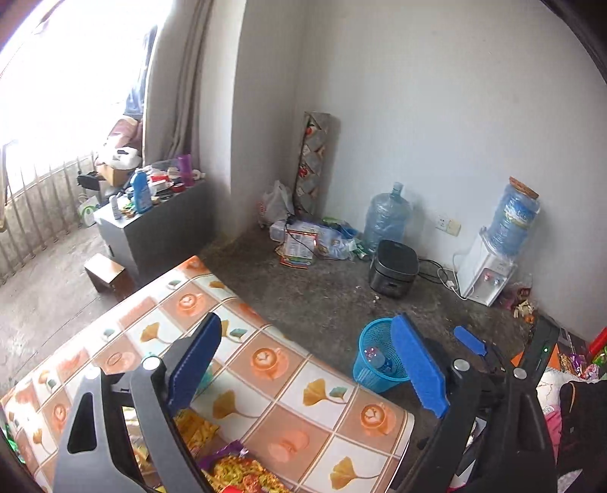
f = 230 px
closer one? the point at 193,438 / the cluttered grey cabinet at 152,228
point at 193,438

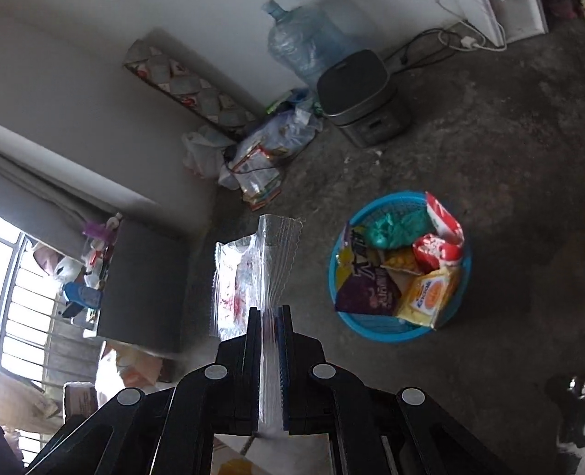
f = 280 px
closer one? the blue basket at 363,322 / the point at 106,157
blue basket at 363,322

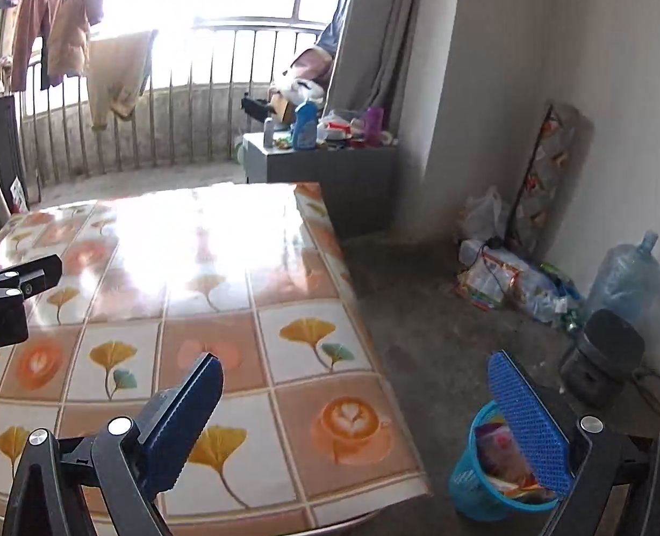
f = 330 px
closer one? the concrete floor at 435,337 / the point at 165,155
concrete floor at 435,337

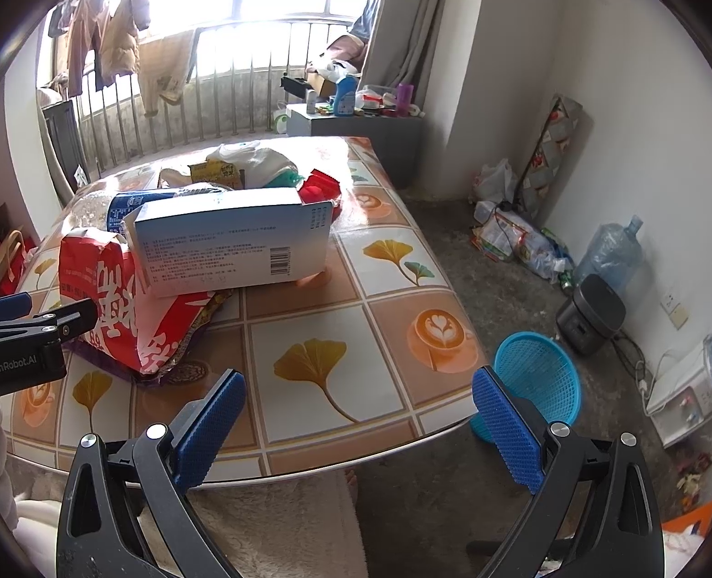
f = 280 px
closer one? the point at 512,138 / the point at 232,116
point at 512,138

